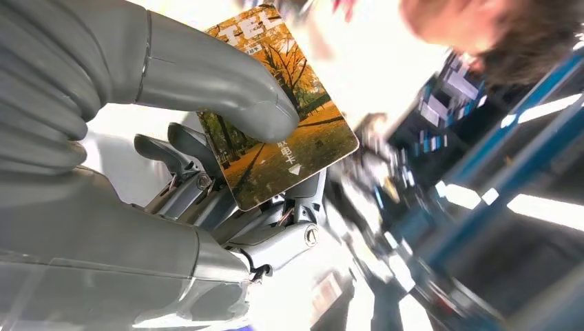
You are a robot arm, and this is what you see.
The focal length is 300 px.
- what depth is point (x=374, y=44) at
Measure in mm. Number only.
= 723
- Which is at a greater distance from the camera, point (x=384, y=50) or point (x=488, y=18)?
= point (x=384, y=50)
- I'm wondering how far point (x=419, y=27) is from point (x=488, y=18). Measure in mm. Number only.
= 149
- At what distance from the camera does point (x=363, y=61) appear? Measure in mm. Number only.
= 745
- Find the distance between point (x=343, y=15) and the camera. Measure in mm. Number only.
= 738
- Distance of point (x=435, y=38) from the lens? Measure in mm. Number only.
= 647
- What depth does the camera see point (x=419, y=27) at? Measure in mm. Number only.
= 668
